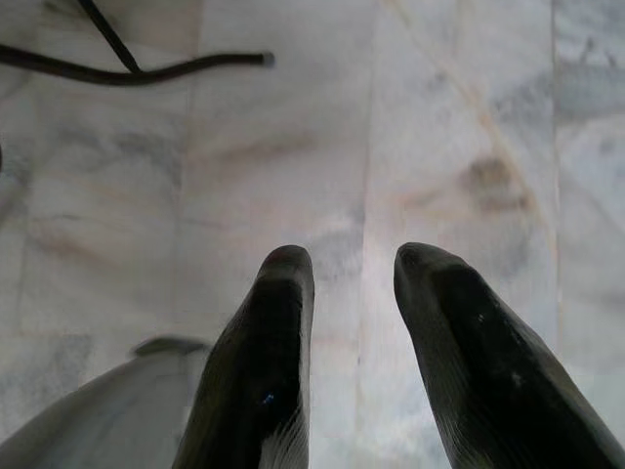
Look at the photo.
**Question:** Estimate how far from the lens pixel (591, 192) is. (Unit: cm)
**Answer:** 67.1 cm

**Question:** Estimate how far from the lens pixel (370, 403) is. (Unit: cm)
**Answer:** 63.6 cm

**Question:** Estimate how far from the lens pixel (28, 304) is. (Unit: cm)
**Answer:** 69.1 cm

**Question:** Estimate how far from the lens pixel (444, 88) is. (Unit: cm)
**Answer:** 70.6 cm

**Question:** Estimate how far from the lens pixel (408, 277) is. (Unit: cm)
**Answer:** 8.7 cm

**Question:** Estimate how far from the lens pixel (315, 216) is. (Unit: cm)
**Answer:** 68.3 cm

